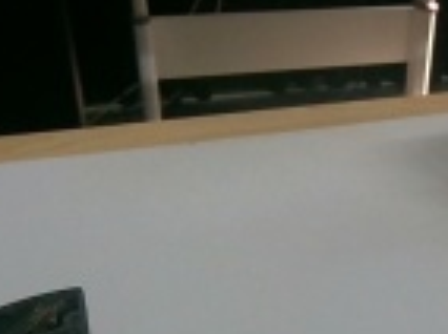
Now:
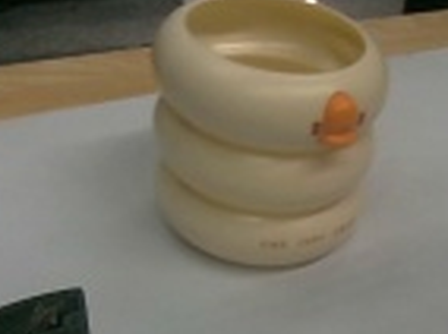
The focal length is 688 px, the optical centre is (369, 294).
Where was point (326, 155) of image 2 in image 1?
out of view
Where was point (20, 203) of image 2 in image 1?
[360, 173]
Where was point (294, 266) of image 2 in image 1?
out of view
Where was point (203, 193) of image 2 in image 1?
out of view
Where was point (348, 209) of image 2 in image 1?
out of view
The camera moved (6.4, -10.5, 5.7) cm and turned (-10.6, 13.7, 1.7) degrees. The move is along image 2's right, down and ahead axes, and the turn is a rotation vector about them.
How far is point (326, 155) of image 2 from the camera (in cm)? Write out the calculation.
Match in image 1: out of view, so can't triangulate
Depth by eye ≈ 29.4 cm
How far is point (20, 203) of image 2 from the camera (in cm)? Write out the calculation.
Match in image 1: (360, 173)
Lens distortion: small
Without the rotation = (360, 173) rotated by (10.6, -13.7, -1.7) degrees = (180, 31)
Parallax in y = 31 - 203 = -172 px
Pixels from centre = 31 - 294 = -263 px
Depth = (focal length * move down - pixels from centre * move ahead) / parallax = (688 * (-10.5) - (-263) * 5.7) / (-172) = (-7224 - (-1499.1)) / (-172) = -5724.9 / (-172) = 33.3 cm
